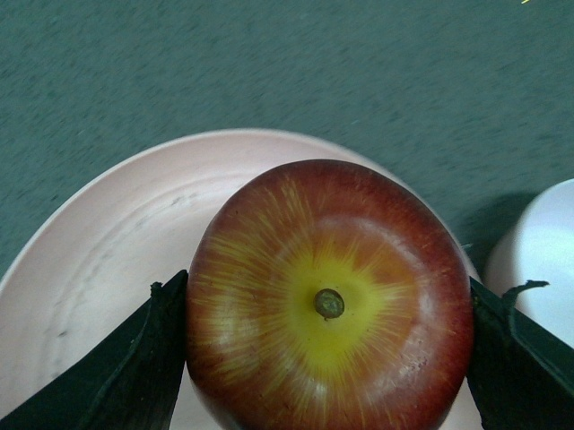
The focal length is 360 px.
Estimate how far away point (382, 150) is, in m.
0.236
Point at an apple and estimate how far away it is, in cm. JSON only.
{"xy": [329, 317], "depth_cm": 7.6}
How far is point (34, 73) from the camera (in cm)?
23.6
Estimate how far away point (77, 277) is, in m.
0.170
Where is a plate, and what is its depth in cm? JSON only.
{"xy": [130, 228], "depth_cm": 18.2}
